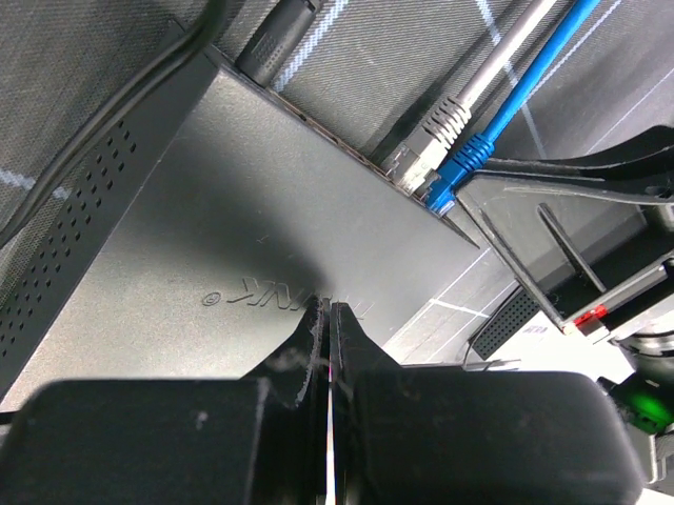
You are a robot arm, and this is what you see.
1. how about the switch at (243,200), is it farther than 20 cm from the camera
Nope
2. What's the as-the-crow-flies distance from the surface at (118,199) to the surface at (217,363)?
The real-world distance between the surface at (118,199) and the surface at (217,363) is approximately 7.1 cm.
3. Tell me: the surface at (217,363) or the surface at (499,301), which is nearer the camera?
Of the surface at (499,301) and the surface at (217,363), the one nearer the lens is the surface at (217,363).
4. Distance of the surface at (11,291) from the lens?
In this image, the depth of the surface at (11,291) is roughly 10.7 cm.
5. The switch at (243,200) and the surface at (443,29): distance?
The surface at (443,29) lies at a distance from the switch at (243,200) of about 8.3 cm.
6. what is distance of the surface at (118,199) to the camera
The distance between the lens and the surface at (118,199) is 8.2 cm.
7. What's nearer the camera in this picture, the surface at (90,78) or the surface at (359,183)?
Between the surface at (90,78) and the surface at (359,183), the lens is nearest to the surface at (90,78).
